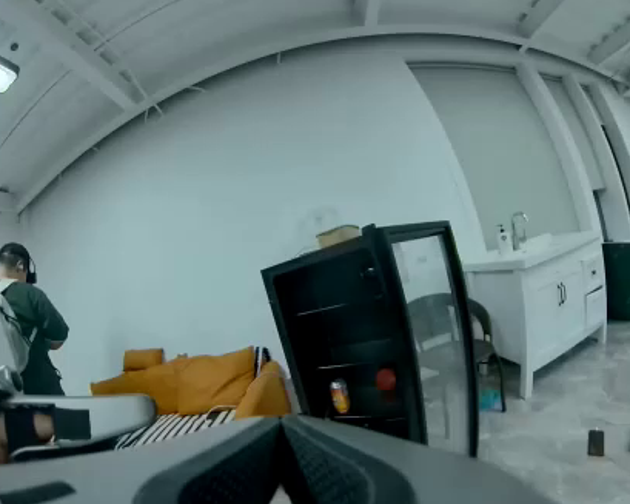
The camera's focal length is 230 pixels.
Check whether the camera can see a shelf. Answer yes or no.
yes

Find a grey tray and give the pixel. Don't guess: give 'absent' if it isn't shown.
absent

